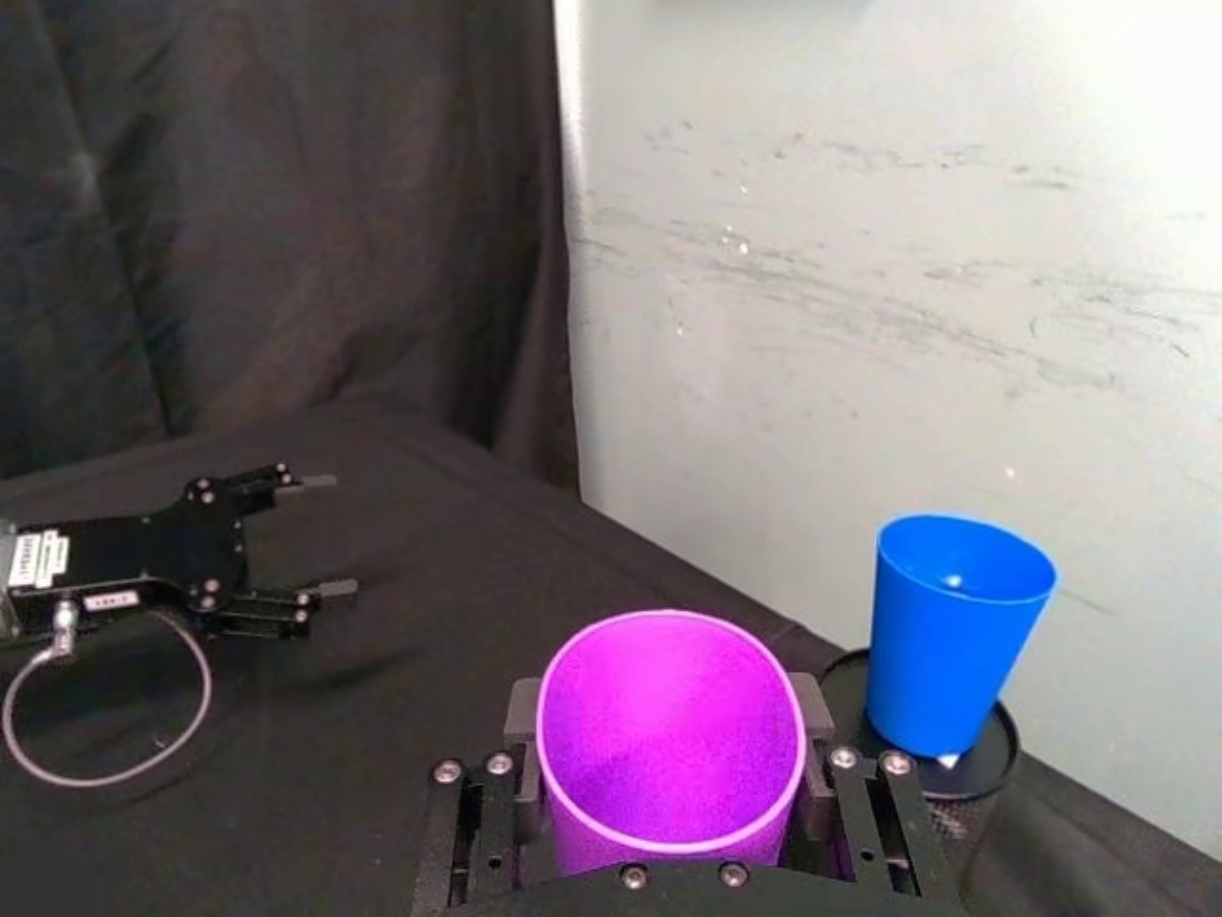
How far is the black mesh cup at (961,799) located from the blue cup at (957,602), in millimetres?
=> 82 millimeters
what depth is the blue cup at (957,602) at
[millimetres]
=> 258 millimeters
